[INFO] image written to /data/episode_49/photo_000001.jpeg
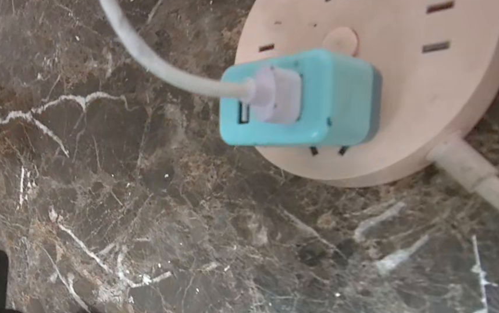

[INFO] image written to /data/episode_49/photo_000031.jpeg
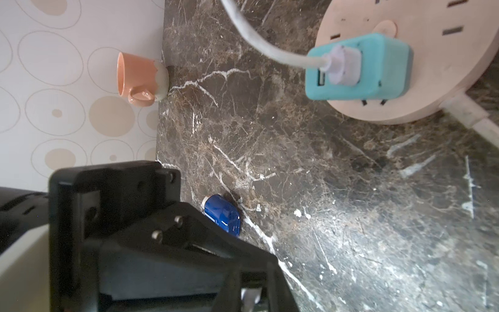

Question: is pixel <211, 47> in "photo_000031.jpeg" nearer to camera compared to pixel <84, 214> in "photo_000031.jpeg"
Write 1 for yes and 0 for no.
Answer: 0

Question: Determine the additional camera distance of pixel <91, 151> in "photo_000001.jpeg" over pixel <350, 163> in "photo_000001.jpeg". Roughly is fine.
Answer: 14 centimeters

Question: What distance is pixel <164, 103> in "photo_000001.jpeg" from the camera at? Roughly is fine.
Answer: 27 centimeters

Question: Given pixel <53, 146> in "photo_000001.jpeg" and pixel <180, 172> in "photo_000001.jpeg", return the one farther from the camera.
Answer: pixel <53, 146> in "photo_000001.jpeg"

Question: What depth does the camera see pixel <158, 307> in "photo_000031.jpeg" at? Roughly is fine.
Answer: 9 centimeters

